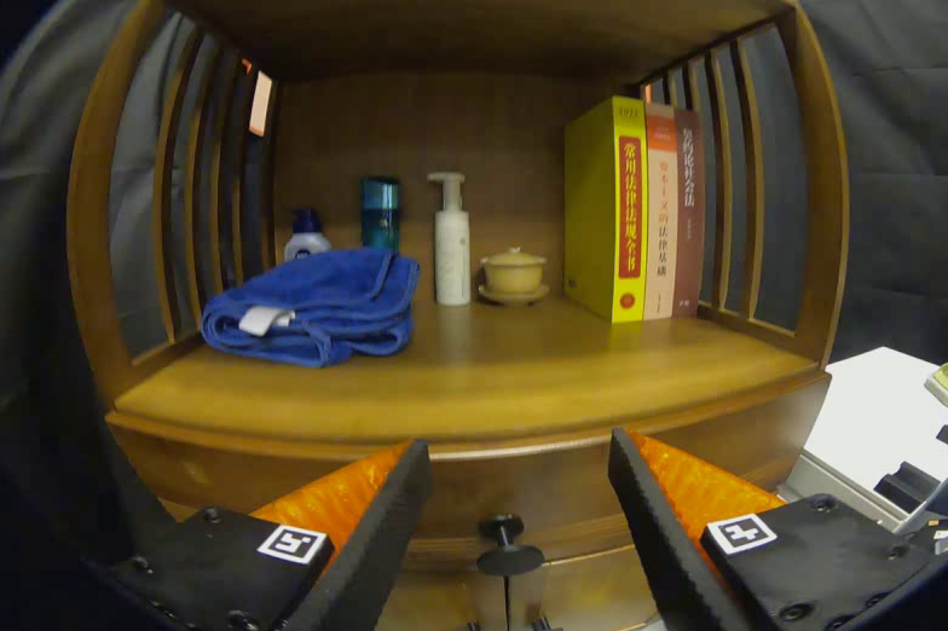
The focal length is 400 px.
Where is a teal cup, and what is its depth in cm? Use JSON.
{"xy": [380, 210], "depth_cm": 50.2}
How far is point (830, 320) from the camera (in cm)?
26.1
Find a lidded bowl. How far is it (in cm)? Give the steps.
Pixel: (514, 273)
Edges: (480, 276), (543, 276)
Span in the image = 543 - 480 = 63 px
Real span: about 8.5 cm
Distance from the camera = focal length * real span / span in the image = 400 * 8.5 / 63 = 54.0 cm
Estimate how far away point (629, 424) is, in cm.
22.8
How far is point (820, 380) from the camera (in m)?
0.255
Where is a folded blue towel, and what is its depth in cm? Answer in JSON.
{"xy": [311, 304], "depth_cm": 30.8}
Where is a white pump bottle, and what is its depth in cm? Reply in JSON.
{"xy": [451, 241], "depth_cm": 53.3}
